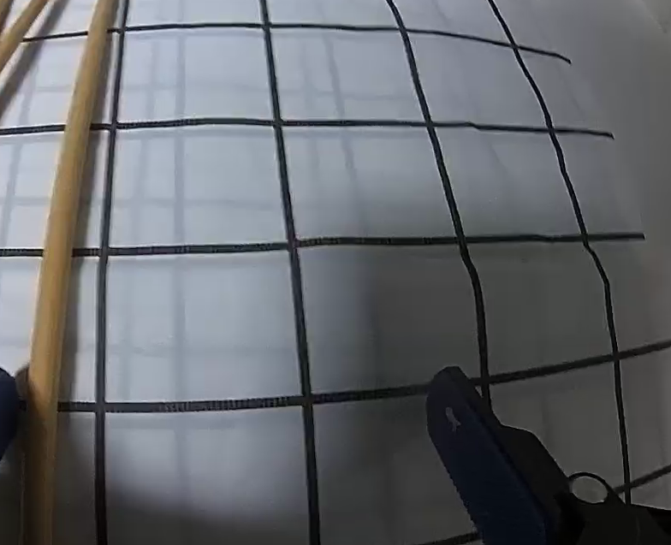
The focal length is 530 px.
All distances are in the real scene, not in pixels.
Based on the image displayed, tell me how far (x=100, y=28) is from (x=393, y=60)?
0.317ft

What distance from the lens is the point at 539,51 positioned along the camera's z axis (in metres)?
0.18

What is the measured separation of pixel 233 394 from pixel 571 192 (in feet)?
0.40

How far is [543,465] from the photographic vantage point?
3.16 inches

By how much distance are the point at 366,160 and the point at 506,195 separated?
44 millimetres

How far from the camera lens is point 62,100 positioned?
0.436 ft

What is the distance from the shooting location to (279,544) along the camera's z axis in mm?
106

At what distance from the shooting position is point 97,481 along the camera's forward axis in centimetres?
10.1

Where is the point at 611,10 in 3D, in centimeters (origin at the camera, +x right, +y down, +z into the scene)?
(15.1, -12.8, 22.2)

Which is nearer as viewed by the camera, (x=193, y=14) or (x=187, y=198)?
(x=187, y=198)

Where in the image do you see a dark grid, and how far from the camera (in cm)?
(389, 189), 14.4 cm

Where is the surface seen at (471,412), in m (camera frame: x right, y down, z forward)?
(0.027, 0.026, 0.096)

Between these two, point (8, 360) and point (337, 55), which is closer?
point (8, 360)

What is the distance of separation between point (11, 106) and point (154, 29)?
2.06 inches

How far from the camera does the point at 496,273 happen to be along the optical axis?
14.2cm

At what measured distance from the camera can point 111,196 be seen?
0.13 metres

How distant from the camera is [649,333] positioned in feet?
0.49

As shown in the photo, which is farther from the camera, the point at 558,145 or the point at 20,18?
the point at 558,145
